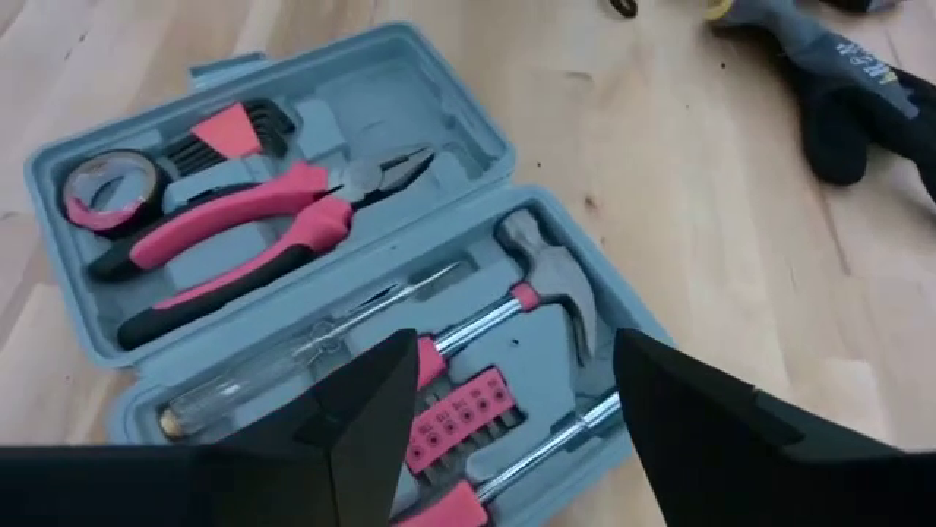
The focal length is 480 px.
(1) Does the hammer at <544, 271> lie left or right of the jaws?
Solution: Right.
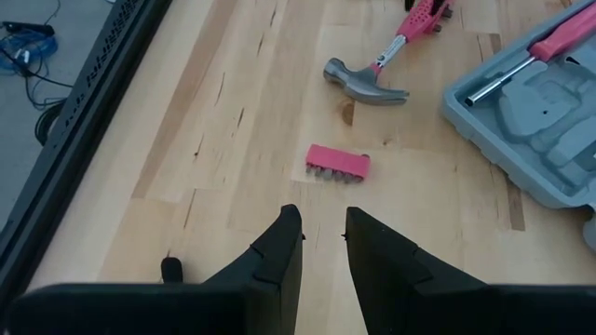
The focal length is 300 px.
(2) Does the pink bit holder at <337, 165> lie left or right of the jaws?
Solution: Right.
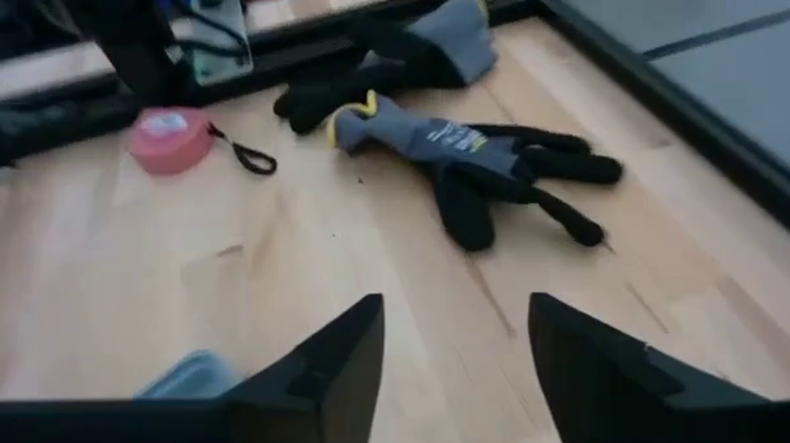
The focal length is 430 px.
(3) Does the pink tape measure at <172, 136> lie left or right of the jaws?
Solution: Left.
